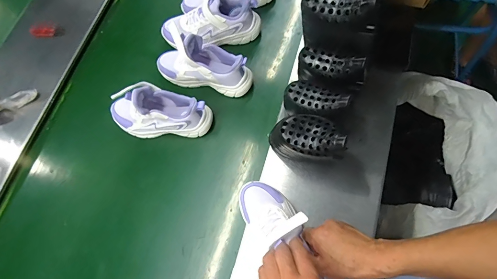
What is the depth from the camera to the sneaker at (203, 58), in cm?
67.6
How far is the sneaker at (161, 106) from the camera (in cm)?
65.8
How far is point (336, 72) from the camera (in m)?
0.553
